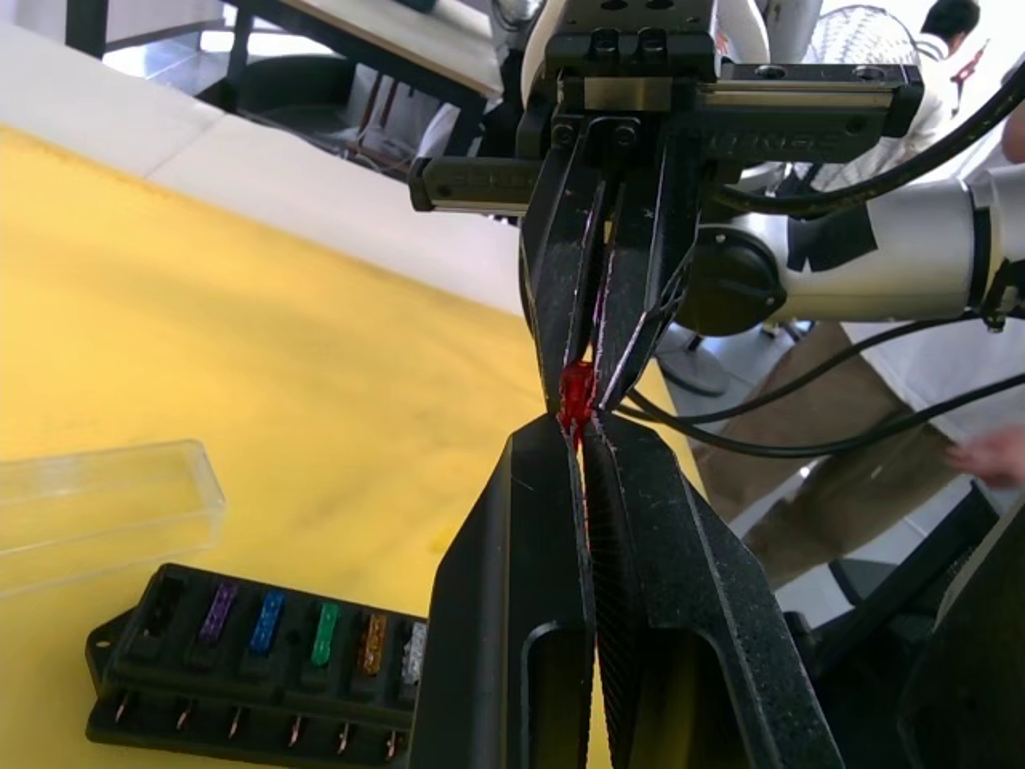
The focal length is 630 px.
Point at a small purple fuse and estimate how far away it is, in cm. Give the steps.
Pixel: (226, 593)
Endpoints: (205, 643), (230, 584)
Span in the image = sqrt((230 - 205)^2 + (643 - 584)^2) = 64 px
Physical span: about 2.0 cm
Depth = focal length * physical span / span in the image = 630 * 2.0 / 64 = 19.7 cm
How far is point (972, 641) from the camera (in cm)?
27.8
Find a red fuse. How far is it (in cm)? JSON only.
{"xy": [578, 375], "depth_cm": 9.6}
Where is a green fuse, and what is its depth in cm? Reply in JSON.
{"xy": [329, 612], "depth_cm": 20.1}
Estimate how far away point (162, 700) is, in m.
0.177
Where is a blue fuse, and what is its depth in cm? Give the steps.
Pixel: (261, 640)
Endpoints: (256, 654), (277, 591)
Span in the image = sqrt((277 - 256)^2 + (654 - 591)^2) = 66 px
Physical span: about 2.1 cm
Depth = focal length * physical span / span in the image = 630 * 2.1 / 66 = 20.0 cm
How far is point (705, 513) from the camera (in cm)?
6.9
